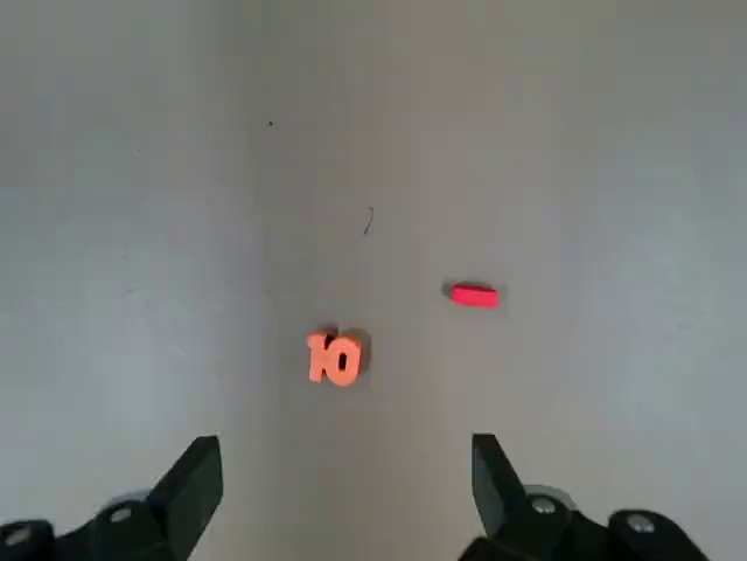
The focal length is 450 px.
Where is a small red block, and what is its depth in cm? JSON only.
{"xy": [479, 297], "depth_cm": 32.3}
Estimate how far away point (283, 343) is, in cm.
35.8
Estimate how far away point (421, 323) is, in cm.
34.3
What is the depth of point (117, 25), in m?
0.323
